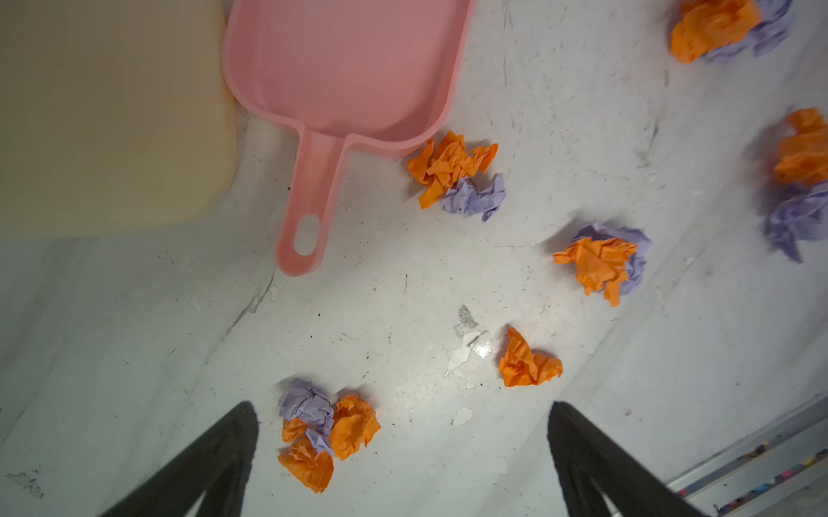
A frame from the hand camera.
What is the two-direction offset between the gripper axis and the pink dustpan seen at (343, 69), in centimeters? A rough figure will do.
left 4 cm and up 11 cm
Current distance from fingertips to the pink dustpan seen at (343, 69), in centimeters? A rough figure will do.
21 cm
